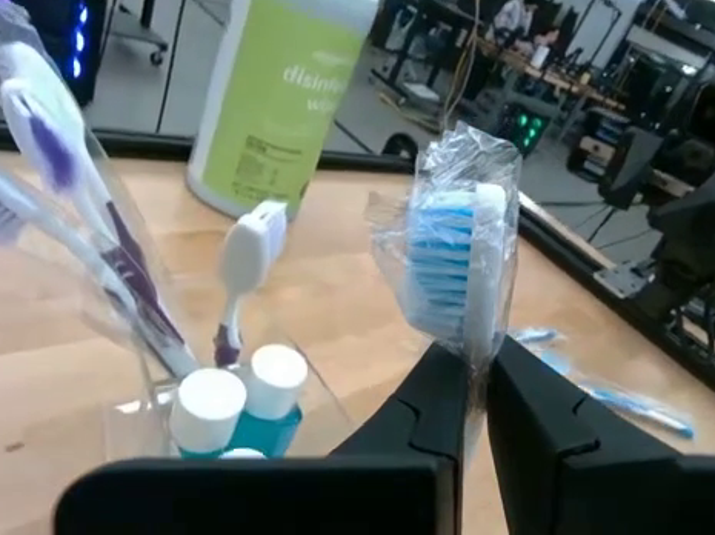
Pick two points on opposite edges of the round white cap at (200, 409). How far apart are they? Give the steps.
Physical size ≈ 2.1 cm
Endpoints: (175, 403), (237, 418)
Size in pixels = √((237 - 175)² + (418 - 403)²) = 64 px
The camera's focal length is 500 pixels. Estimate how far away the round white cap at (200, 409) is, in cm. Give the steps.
Depth = focal length · physical size / size in pixels = 500 · 2.1 / 64 = 16.4 cm
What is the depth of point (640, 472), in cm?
4.2
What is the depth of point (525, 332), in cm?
50.5
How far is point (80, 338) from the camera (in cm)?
27.8
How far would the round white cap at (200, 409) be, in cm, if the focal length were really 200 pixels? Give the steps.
Depth = focal length · physical size / size in pixels = 200 · 2.1 / 64 = 6.6 cm
